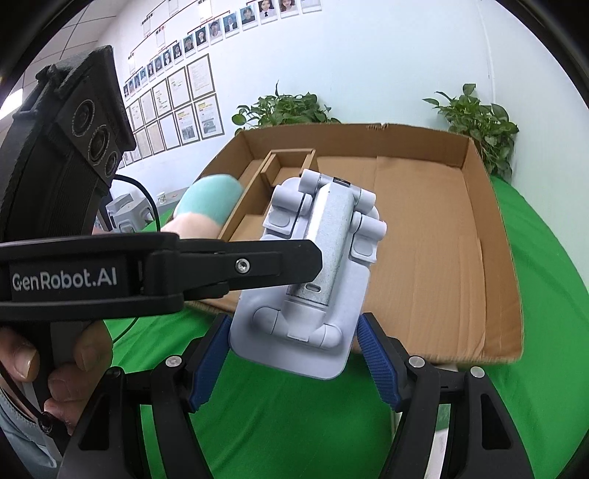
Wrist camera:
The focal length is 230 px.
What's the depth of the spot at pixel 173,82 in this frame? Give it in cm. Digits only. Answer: 121.3
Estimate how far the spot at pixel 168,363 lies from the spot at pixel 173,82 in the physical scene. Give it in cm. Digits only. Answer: 204.5
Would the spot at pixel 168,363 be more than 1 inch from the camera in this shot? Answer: yes
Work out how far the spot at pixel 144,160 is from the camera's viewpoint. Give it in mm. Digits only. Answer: 1908
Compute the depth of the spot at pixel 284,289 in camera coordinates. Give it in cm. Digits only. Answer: 11.1
